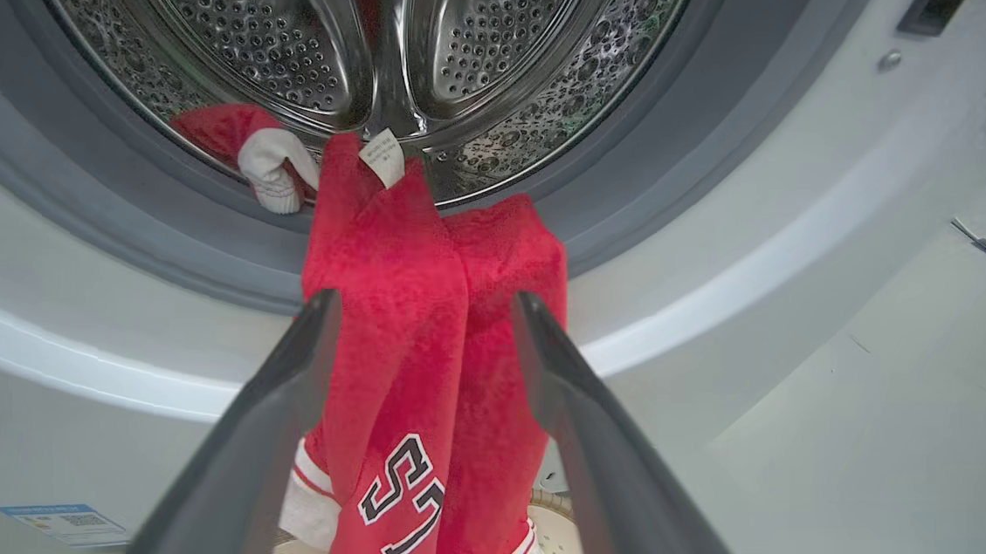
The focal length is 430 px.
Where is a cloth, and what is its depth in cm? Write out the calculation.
Pixel: (233, 132)
Edge pixels: (206, 107), (305, 193)
Apparent span = √((305 − 206)² + (193 − 107)²) = 131 px
Physical span ≈ 6.7 cm
Depth = focal length × physical span ÷ apparent span = 430 × 6.7 ÷ 131 = 22.0 cm
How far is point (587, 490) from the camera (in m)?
0.064
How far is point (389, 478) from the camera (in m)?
0.226
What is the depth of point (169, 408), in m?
0.218
